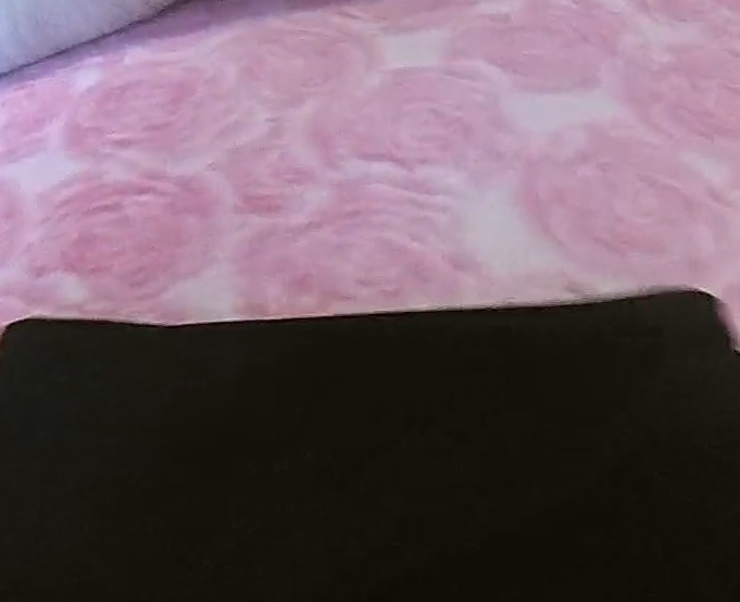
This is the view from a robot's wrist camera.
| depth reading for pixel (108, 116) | 53 centimetres |
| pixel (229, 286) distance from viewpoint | 40 centimetres |
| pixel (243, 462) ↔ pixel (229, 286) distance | 12 centimetres |
